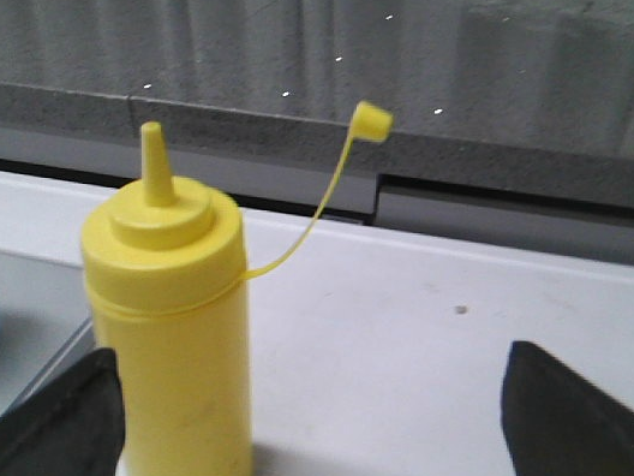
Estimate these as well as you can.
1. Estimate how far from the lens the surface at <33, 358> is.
13.3 in
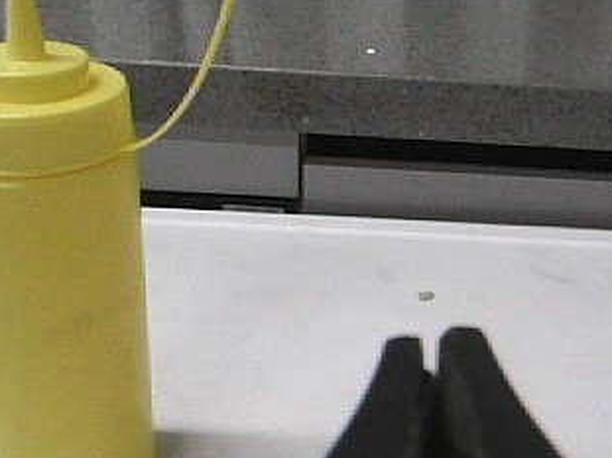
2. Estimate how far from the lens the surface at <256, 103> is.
22.7 in
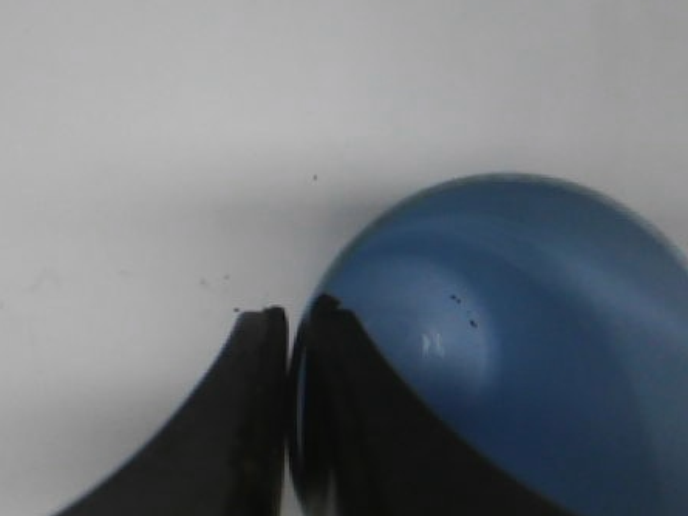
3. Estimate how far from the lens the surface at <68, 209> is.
8.1 in
